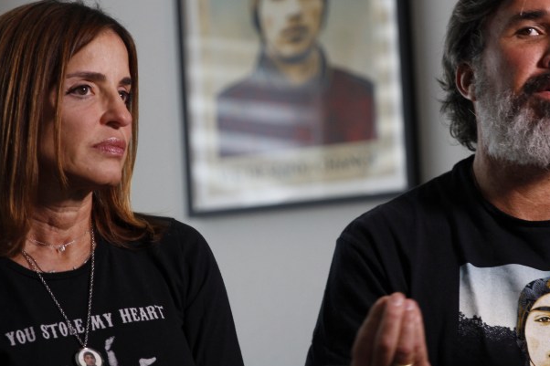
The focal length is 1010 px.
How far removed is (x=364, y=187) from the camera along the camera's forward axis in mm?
2528

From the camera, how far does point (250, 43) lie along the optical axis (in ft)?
8.80

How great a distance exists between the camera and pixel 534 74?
1.49 meters

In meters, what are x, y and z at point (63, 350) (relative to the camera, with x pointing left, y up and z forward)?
(0.28, -0.22, 1.34)

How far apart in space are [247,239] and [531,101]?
130 cm

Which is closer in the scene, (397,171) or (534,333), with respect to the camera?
(534,333)

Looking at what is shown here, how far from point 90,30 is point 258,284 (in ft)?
4.35

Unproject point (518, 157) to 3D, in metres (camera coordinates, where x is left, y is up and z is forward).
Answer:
(-0.36, 0.04, 1.47)

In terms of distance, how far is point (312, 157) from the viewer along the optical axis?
8.53ft

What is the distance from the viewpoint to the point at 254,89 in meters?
2.68

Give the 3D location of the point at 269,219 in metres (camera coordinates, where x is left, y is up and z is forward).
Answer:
(0.01, -0.10, 2.64)

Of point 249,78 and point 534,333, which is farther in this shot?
point 249,78

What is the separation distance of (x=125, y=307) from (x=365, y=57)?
131cm

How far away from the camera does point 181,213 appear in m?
2.76

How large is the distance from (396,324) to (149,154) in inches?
72.4

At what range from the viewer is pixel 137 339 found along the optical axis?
1.39m

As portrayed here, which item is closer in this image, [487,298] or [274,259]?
[487,298]

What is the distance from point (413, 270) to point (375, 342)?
1.26 feet

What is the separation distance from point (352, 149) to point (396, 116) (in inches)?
5.6

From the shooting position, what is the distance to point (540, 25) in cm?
151

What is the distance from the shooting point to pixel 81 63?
4.64 feet
